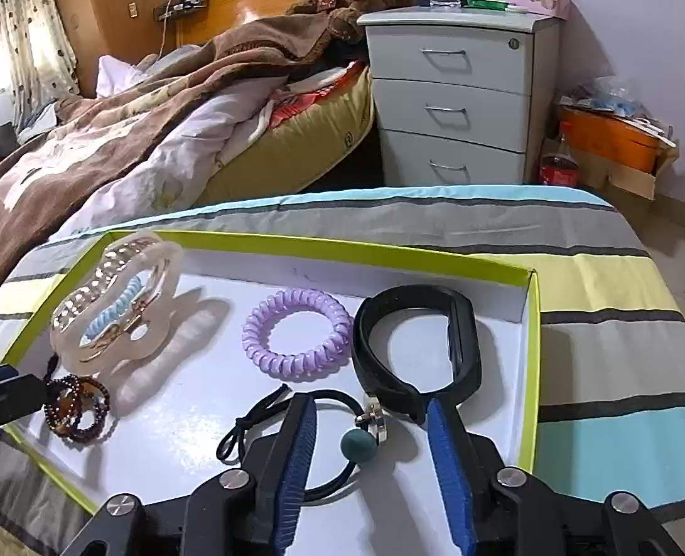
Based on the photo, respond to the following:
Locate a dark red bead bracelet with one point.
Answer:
(77, 405)

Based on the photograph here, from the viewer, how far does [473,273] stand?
0.541 feet

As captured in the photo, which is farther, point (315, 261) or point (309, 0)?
point (309, 0)

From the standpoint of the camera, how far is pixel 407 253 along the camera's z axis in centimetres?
17.4

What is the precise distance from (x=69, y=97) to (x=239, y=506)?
2.780 meters

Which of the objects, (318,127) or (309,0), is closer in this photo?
(318,127)

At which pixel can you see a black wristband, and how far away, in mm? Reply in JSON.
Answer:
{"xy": [422, 352], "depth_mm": 168}

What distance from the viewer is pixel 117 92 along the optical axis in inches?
54.77

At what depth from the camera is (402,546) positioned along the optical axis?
0.108 meters

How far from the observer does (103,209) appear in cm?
50.1

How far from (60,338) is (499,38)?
82.6 centimetres

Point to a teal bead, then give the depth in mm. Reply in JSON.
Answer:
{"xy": [360, 443], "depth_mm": 128}

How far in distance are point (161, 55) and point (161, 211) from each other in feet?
5.719

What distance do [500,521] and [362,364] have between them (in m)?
0.091

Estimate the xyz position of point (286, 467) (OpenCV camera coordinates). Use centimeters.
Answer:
(-1.3, 4.3, 8.0)

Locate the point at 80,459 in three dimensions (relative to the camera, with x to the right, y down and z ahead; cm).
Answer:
(-13.7, 8.8, 14.8)

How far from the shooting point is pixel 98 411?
16.4 centimetres

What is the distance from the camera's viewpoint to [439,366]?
0.528 feet

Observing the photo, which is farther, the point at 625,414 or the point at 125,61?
the point at 125,61

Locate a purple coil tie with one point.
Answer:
[298,334]

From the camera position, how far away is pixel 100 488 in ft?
0.446
